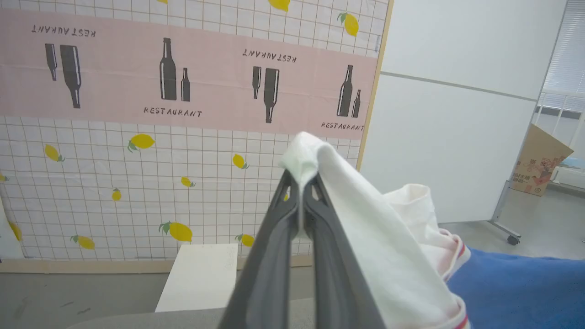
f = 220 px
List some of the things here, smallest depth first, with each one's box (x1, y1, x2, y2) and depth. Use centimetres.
1. white board: [155, 244, 238, 312], 74.5 cm
2. white board: [382, 0, 566, 99], 108.5 cm
3. white rolling partition: [360, 0, 566, 222], 109.9 cm
4. white board: [361, 75, 534, 222], 121.5 cm

